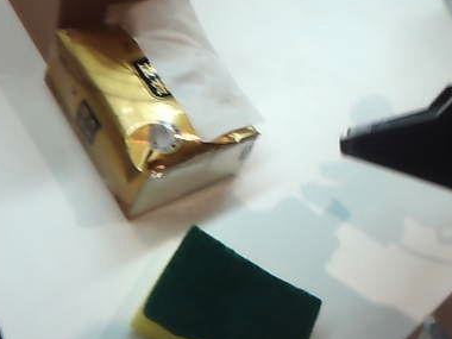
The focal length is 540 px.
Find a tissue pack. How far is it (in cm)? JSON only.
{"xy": [137, 133], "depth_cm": 35.2}
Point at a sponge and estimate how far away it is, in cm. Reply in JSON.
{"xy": [213, 308], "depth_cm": 32.9}
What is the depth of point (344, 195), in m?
0.467
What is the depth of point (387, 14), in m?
0.682
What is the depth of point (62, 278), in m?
0.335
